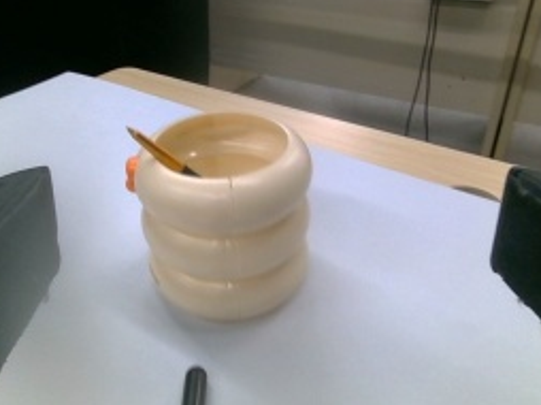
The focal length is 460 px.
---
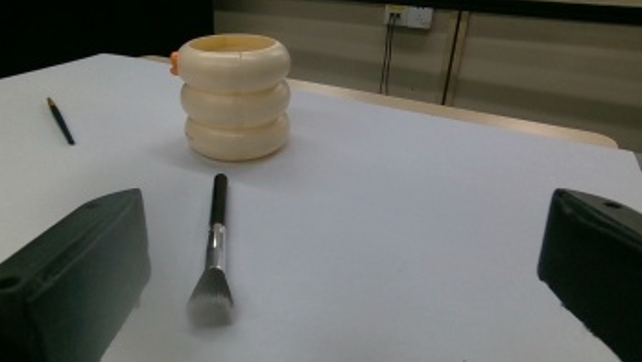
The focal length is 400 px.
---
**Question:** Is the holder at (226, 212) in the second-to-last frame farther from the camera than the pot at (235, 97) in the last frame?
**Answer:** No

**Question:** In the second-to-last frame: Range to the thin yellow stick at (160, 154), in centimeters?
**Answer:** 25.0 centimeters

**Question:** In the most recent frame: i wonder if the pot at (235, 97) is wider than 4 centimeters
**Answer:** Yes

